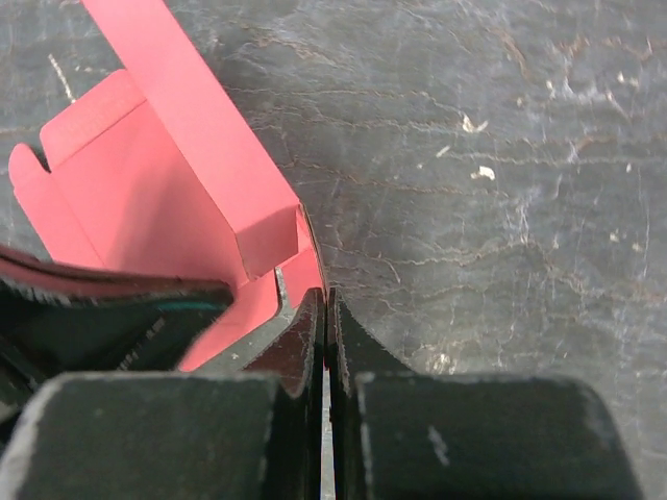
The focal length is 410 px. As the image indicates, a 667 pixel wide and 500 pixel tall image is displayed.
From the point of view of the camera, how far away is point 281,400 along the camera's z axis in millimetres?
41

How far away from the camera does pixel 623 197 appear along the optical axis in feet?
0.61

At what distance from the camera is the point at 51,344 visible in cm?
13.4

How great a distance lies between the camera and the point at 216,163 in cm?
12.5

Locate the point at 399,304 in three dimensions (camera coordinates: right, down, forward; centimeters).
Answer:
(3.3, 2.6, 19.9)

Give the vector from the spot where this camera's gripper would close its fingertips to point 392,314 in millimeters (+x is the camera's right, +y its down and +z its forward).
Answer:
(32, 13, 50)

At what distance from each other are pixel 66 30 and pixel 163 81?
16.5cm

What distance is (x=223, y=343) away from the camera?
20.6 centimetres

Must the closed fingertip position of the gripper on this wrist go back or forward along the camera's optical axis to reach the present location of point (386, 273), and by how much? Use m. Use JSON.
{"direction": "forward", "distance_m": 0.051}

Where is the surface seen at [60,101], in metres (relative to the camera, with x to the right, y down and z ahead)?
(-0.157, -0.087, 0.234)

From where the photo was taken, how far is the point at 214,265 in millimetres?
211

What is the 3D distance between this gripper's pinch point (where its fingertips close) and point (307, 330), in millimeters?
45

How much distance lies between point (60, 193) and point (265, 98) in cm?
12.7

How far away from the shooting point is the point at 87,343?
5.70 inches

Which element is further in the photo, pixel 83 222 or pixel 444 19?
pixel 83 222

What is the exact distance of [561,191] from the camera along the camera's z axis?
0.624 feet

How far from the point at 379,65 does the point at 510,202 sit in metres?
0.10

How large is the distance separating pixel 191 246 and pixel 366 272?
0.09 meters

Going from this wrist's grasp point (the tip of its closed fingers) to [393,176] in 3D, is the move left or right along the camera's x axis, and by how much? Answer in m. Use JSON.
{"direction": "right", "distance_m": 0.033}

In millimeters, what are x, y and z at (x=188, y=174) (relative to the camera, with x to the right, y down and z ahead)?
(-77, -41, 219)

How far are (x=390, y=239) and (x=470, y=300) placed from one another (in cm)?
4.8

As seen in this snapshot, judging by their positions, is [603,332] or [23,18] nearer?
[603,332]

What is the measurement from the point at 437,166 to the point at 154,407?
0.615 feet

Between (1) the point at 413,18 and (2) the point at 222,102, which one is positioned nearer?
(2) the point at 222,102

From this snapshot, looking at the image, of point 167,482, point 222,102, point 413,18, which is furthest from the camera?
point 413,18

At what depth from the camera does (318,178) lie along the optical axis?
208 mm

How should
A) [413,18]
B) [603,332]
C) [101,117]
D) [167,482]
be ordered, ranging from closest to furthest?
[167,482], [603,332], [413,18], [101,117]
